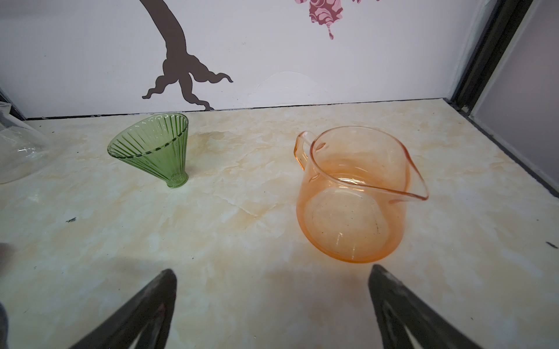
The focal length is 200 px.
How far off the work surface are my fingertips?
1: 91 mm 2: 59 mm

1

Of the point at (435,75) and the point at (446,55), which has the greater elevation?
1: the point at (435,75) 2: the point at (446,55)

2

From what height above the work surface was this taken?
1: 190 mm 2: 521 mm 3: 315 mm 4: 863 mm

1

